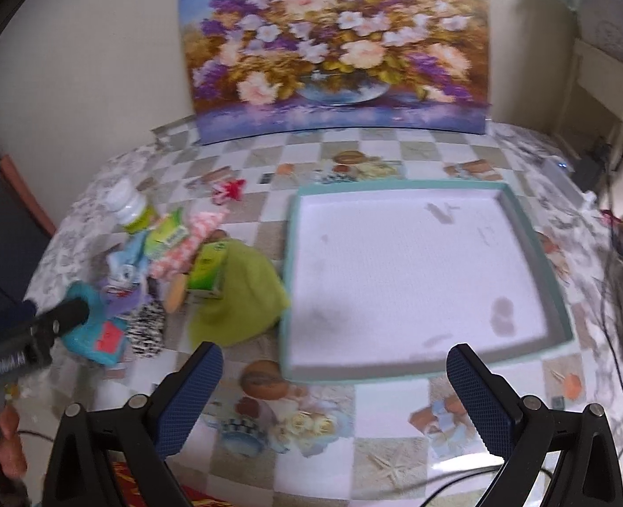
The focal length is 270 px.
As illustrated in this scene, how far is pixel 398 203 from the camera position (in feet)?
1.10

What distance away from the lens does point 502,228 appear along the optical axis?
0.29m

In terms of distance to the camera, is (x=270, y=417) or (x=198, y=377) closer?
(x=198, y=377)

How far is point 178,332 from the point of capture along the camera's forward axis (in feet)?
0.93

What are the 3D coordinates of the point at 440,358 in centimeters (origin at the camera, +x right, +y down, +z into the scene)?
(12.0, 9.8, 21.8)

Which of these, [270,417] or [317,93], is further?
[317,93]

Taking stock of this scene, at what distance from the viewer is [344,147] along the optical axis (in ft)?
1.42

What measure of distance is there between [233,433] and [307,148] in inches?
17.04

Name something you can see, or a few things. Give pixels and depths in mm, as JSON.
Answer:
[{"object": "white tray", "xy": [416, 263], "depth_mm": 281}, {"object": "flower painting", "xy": [336, 50], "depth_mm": 381}, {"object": "green cloth", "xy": [240, 302], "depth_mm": 274}]

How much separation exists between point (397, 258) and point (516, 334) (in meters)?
0.16

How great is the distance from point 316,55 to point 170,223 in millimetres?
377

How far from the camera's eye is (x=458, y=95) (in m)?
0.38

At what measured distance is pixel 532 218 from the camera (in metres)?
0.29

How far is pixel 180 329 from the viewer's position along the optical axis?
284mm

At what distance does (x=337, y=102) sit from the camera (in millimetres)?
443

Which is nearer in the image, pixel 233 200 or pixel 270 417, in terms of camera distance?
pixel 270 417

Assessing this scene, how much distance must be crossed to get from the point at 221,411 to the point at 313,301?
0.15m

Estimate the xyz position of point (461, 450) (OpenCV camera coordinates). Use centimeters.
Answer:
(13.0, 17.4, 16.3)
